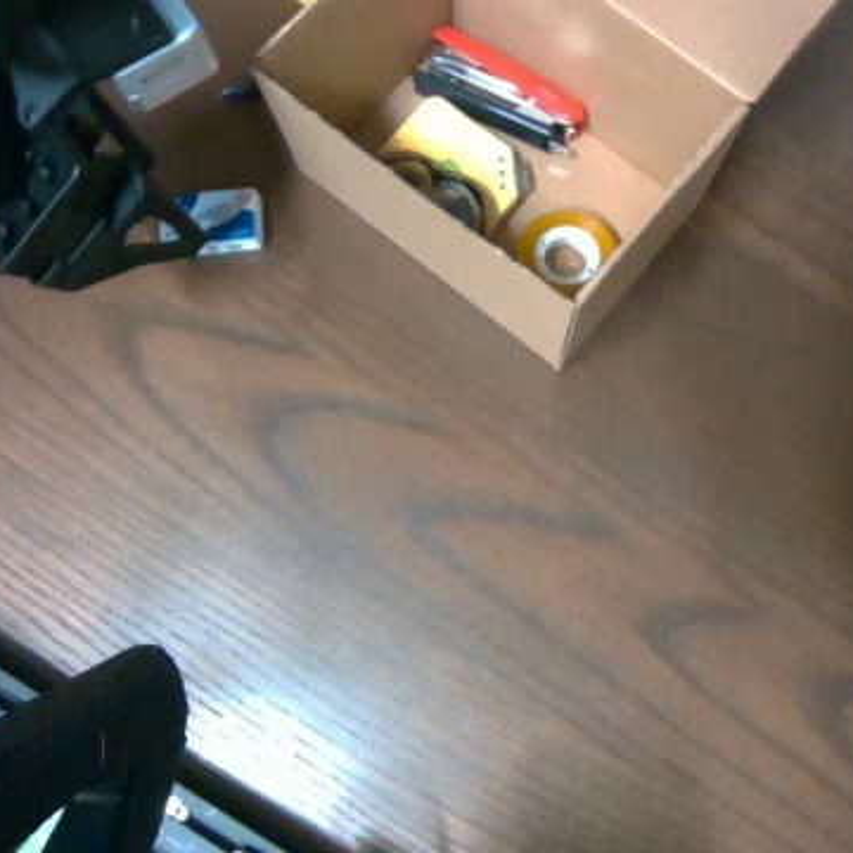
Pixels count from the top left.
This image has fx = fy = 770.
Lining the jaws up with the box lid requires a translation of 94mm right and 88mm up.
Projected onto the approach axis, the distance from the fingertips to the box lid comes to 340mm.
